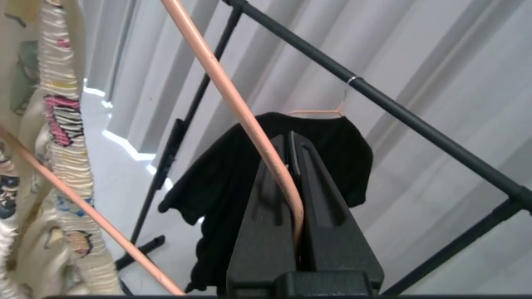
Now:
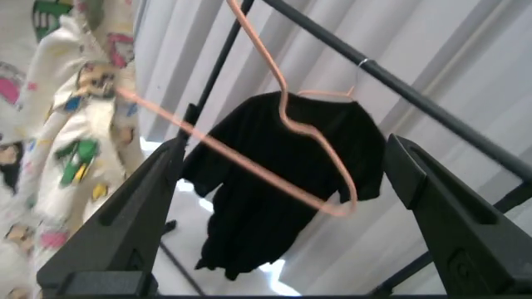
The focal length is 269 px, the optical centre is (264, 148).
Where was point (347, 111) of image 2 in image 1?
[336, 126]
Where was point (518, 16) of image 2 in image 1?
[493, 33]
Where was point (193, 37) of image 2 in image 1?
[179, 51]
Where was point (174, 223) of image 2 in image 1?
[162, 238]
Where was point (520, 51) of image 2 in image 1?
[497, 66]
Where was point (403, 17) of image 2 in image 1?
[386, 33]
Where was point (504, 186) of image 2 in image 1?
[488, 196]
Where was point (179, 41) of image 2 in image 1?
[166, 54]
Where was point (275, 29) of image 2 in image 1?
[262, 43]
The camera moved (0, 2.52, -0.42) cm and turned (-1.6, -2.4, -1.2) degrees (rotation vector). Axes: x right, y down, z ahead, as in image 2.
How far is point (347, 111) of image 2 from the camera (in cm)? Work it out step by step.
In image 1: (336, 126)
Lens distortion: small
With the camera's turn undone = (336, 126) rotated by (1.6, 2.4, 1.2) degrees = (349, 120)
Shift in y = 120 − 111 = 9 px, too small to triangulate
Estimated depth ≈ 61.1 cm
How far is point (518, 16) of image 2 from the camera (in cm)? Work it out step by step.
In image 1: (493, 33)
Lens distortion: small
With the camera's turn undone = (493, 33) rotated by (1.6, 2.4, 1.2) degrees = (519, 25)
Shift in y = 25 − 16 = 9 px, too small to triangulate
Estimated depth ≈ 71.2 cm
